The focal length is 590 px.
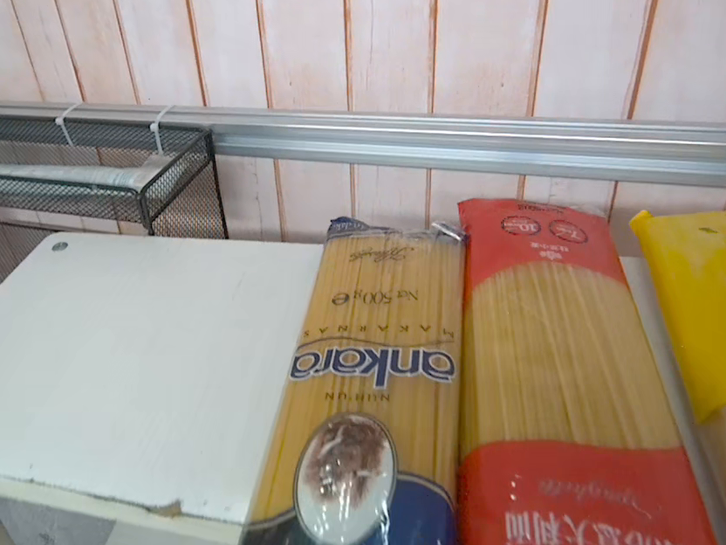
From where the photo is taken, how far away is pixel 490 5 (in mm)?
440

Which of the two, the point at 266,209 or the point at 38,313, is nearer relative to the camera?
the point at 38,313

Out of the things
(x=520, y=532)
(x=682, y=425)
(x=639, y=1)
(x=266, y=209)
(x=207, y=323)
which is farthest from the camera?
(x=266, y=209)

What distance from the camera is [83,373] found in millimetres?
308

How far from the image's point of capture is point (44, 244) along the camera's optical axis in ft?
1.349

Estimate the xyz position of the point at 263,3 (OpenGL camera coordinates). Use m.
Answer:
(-0.087, 0.209, -0.472)

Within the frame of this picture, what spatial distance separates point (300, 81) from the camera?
500 millimetres

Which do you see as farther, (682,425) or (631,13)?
(631,13)

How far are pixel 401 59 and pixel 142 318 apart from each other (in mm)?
279

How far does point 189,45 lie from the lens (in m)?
0.504

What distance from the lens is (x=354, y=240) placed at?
1.169ft

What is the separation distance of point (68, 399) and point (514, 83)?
37.5 centimetres

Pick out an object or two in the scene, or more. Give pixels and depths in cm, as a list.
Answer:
- shelf [101,357]: 31.7 cm
- red bag [555,378]: 26.5 cm
- gold bag [375,332]: 29.0 cm

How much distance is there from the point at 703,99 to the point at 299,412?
36.0 centimetres

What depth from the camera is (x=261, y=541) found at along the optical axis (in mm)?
212

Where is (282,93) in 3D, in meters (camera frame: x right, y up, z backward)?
(-0.076, 0.149, -0.509)

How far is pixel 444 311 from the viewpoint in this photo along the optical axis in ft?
0.995

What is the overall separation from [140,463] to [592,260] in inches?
9.76
